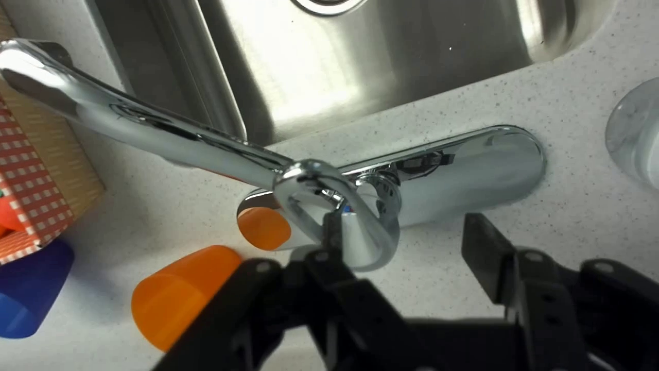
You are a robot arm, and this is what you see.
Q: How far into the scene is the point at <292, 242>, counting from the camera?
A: 0.345 m
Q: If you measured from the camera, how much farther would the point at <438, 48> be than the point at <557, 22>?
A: 0.060 m
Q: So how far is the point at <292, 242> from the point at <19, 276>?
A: 0.246 m
